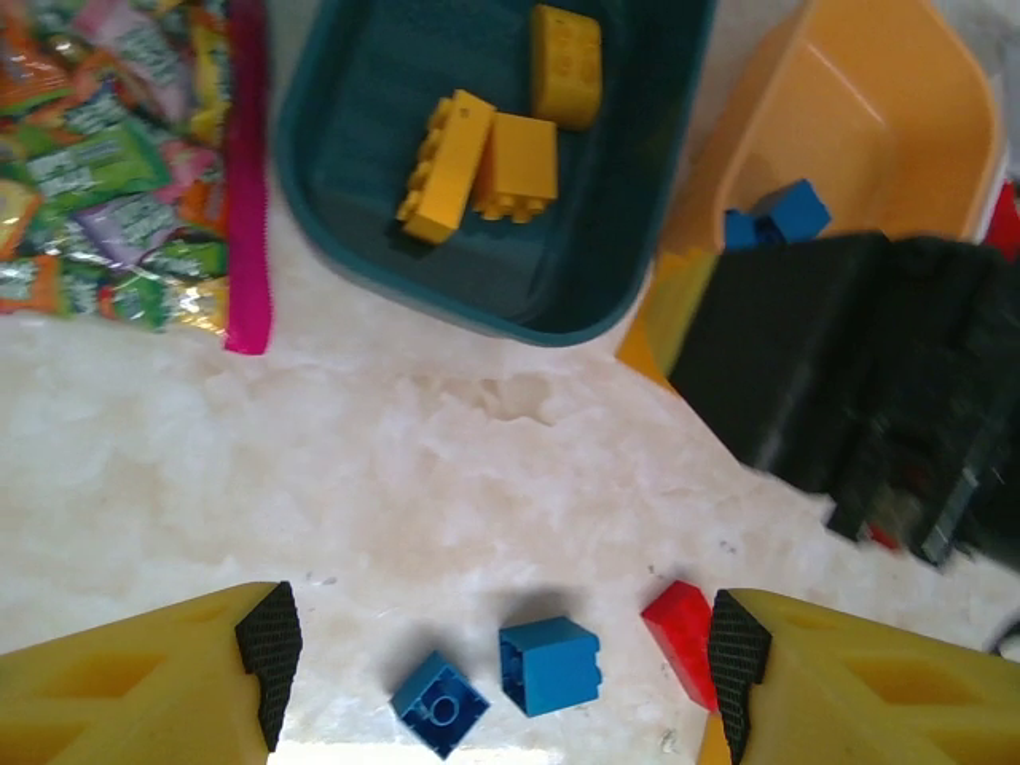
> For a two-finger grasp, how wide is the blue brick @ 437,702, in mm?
36 mm
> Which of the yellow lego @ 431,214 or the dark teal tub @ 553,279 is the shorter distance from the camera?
the yellow lego
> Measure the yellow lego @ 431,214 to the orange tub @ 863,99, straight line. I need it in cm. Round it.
35 cm
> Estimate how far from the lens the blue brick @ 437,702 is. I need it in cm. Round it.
28 cm
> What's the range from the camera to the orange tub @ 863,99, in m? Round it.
0.43 m
